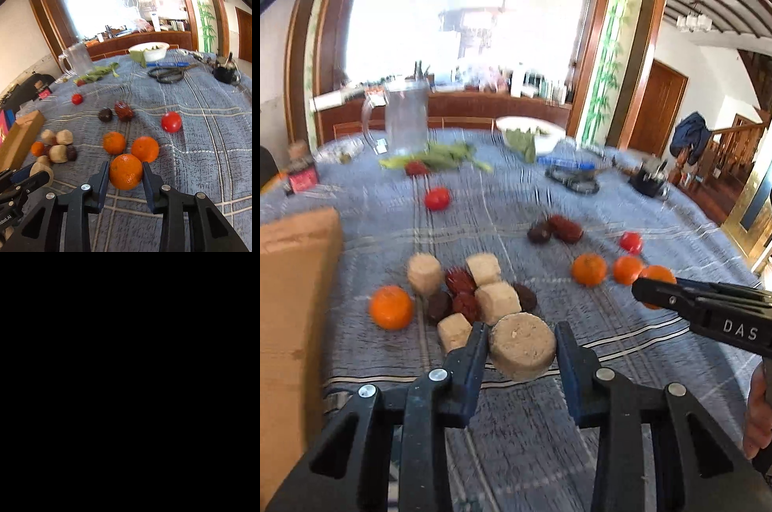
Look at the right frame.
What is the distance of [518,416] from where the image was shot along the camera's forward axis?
126 millimetres

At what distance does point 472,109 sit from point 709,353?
3.129 ft

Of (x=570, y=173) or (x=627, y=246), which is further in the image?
(x=570, y=173)

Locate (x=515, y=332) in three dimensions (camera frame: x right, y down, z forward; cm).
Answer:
(0.0, 3.5, 10.7)

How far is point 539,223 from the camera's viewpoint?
250 mm

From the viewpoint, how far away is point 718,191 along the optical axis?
209.4 cm

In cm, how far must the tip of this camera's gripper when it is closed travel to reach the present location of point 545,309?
6.7

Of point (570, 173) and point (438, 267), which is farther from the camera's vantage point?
point (570, 173)

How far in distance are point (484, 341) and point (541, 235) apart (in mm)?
162

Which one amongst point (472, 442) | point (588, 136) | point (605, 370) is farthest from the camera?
point (588, 136)

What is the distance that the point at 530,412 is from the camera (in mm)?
129

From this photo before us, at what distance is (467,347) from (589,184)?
14.98 inches

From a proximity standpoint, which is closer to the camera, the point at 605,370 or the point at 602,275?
the point at 605,370

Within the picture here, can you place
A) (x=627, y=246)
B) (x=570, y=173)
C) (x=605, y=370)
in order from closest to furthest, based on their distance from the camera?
(x=605, y=370), (x=627, y=246), (x=570, y=173)

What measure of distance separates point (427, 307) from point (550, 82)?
93.1 cm

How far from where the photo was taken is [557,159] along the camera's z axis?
450 mm

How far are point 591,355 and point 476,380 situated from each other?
0.05 meters

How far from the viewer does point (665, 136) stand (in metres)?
3.62

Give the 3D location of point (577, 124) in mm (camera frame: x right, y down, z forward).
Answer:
(250, -546, 872)

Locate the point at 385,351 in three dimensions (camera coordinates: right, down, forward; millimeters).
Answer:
(-93, 66, 143)

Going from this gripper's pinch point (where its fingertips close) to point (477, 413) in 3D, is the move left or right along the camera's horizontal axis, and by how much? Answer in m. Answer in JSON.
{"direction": "left", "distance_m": 0.027}

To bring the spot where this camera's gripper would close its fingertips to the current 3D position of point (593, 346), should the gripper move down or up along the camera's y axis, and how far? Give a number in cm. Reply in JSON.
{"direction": "down", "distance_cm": 3.1}

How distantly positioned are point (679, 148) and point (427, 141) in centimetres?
308.9

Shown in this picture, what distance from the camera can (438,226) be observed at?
9.98 inches

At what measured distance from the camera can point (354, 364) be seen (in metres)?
0.13

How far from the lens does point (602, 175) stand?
1.491 ft

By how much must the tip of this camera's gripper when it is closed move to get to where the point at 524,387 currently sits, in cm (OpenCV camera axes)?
(0.3, 4.6, 1.3)
